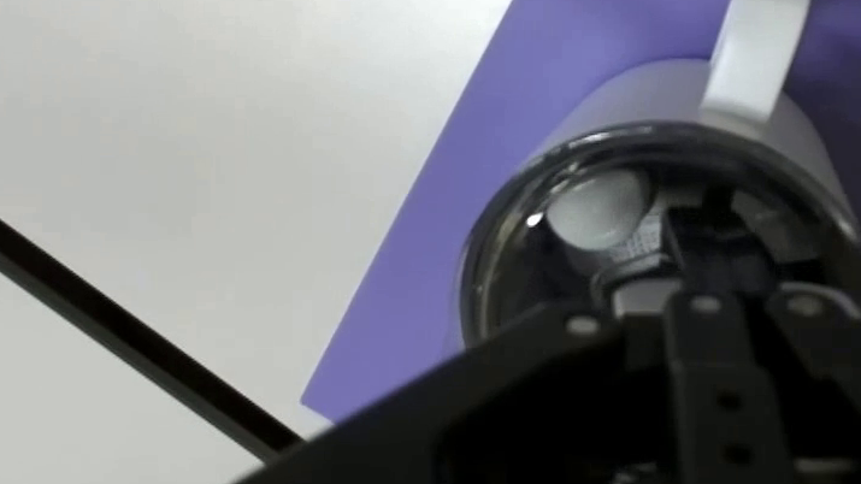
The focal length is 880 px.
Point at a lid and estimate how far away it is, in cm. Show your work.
Position in the image: (602, 212)
Edges: (469, 237), (850, 218)
Span in the image = √((850 - 469)² + (237 - 218)²) = 381 px
Actual span ≈ 7.5 cm
Depth = focal length · actual span / span in the image = 880 · 7.5 / 381 = 17.3 cm
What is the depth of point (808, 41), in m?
0.249
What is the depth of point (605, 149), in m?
0.174
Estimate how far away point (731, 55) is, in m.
0.176
